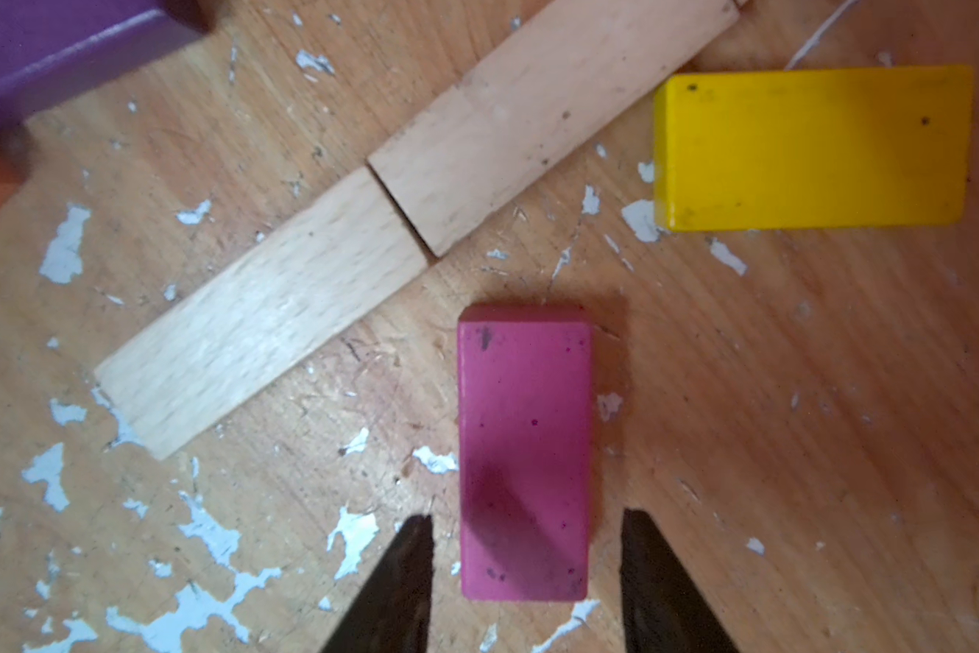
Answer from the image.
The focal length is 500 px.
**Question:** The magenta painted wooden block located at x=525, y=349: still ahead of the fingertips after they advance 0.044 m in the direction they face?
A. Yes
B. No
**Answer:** B

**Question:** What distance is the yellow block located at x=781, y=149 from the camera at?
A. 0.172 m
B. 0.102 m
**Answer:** B

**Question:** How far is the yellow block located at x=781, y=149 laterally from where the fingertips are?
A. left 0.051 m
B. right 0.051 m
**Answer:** B

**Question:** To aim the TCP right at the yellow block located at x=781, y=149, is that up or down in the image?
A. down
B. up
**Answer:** B

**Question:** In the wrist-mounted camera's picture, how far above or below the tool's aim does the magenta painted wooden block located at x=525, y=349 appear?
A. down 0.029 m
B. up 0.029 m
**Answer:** B

